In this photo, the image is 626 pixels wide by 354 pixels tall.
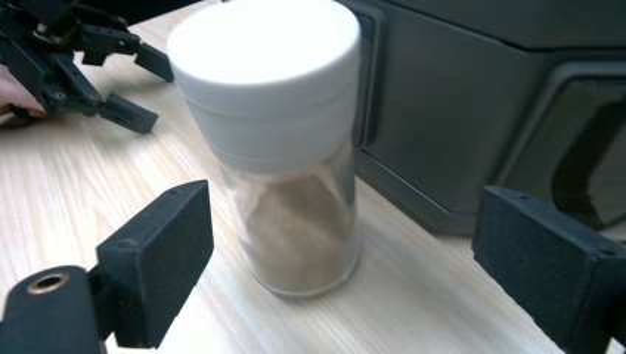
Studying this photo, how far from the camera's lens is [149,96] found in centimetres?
28.4

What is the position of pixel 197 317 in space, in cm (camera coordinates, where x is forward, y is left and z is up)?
(14.8, 5.4, -6.6)

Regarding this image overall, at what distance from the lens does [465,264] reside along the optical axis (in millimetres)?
154

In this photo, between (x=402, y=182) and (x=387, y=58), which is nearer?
(x=387, y=58)

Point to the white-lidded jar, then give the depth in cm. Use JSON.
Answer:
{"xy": [285, 148], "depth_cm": 8.1}

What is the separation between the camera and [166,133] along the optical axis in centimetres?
24.6

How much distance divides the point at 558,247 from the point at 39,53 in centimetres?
28.8

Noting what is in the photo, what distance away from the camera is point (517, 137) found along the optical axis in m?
0.107

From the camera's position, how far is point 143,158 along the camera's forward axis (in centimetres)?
22.9

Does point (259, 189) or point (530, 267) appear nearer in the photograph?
point (530, 267)

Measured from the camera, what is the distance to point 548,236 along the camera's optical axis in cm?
6.9

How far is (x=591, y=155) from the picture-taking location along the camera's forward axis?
114mm

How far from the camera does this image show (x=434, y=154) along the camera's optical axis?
133mm

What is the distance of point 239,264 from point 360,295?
63 mm

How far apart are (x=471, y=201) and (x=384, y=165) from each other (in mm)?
45

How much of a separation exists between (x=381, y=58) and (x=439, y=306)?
0.361 feet

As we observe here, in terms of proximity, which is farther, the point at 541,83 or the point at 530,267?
the point at 541,83

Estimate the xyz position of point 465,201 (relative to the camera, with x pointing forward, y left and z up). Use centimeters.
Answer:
(13.7, -6.5, -1.1)
